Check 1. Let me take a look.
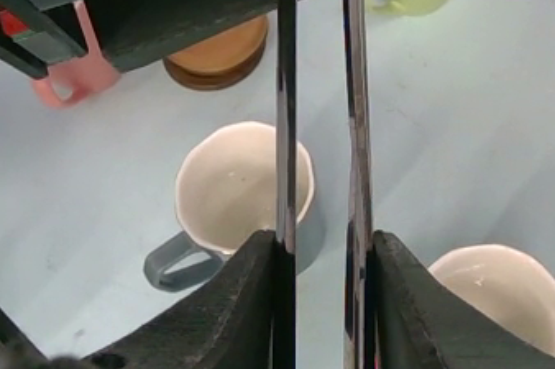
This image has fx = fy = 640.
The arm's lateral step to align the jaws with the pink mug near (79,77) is one hundred ninety-eight millimetres to the left.
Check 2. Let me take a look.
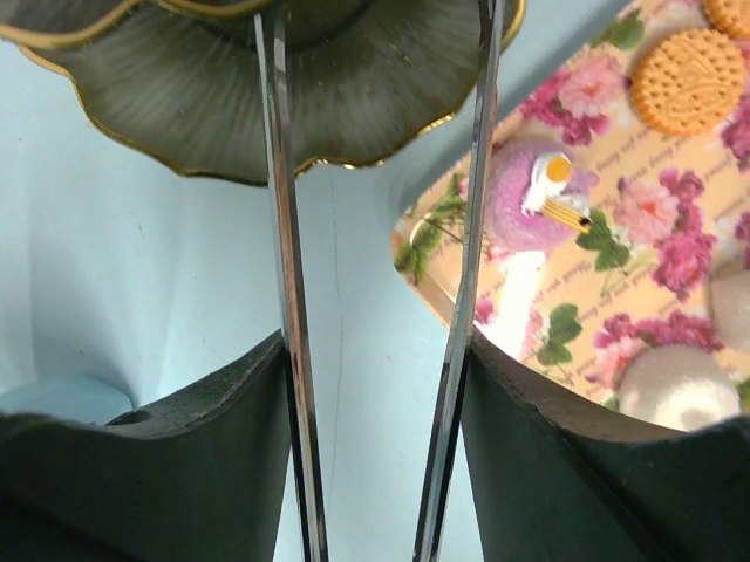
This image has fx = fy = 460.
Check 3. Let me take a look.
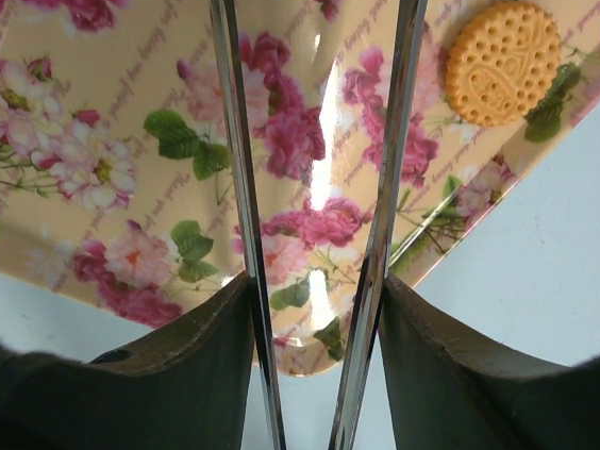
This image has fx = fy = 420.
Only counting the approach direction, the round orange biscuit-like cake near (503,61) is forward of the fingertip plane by seventy-five millimetres.
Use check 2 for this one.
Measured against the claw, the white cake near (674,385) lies right.
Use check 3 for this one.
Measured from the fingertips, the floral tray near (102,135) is one hundred three millimetres away.
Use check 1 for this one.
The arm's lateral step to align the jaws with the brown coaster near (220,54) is eighty-five millimetres to the left.
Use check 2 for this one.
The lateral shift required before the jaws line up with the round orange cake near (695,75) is one hundred forty-seven millimetres to the right.
